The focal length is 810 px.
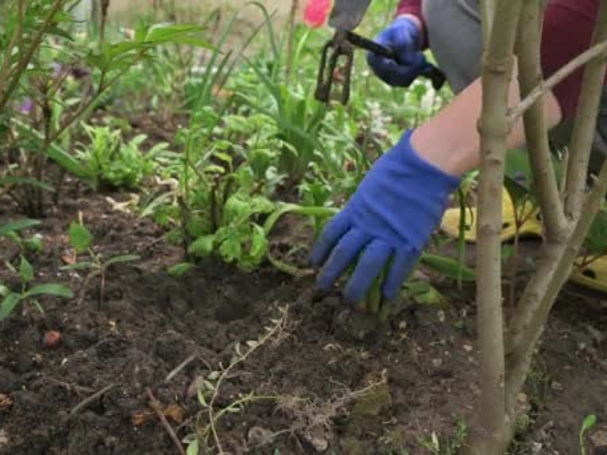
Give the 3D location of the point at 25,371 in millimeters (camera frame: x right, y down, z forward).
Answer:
(-391, 203, 1124)

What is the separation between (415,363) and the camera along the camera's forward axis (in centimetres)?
126

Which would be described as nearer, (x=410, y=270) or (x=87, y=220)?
(x=410, y=270)

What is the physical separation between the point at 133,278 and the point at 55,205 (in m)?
0.43

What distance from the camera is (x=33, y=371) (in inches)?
44.1

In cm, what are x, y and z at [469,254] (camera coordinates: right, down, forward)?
(36, 6, 178)

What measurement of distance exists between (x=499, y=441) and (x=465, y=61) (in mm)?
1167

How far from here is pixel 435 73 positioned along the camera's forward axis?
190 cm

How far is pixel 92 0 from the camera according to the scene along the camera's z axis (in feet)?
7.01

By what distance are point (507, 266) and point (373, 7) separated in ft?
4.34

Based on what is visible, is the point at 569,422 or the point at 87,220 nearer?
the point at 569,422

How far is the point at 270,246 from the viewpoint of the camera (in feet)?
5.06

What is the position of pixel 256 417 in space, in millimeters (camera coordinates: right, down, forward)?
(-64, 257, 1089)

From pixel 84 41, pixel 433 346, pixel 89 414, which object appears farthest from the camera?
pixel 84 41

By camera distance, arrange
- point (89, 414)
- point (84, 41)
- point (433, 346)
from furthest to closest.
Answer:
point (84, 41), point (433, 346), point (89, 414)

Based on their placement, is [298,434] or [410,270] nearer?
[298,434]

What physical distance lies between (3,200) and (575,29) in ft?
3.91

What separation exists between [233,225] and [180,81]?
3.79 ft

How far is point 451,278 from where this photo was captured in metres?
1.53

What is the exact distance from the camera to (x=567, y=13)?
4.81 ft

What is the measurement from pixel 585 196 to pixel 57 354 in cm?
77

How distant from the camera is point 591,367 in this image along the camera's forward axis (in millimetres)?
1335

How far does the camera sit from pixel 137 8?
9.94 ft
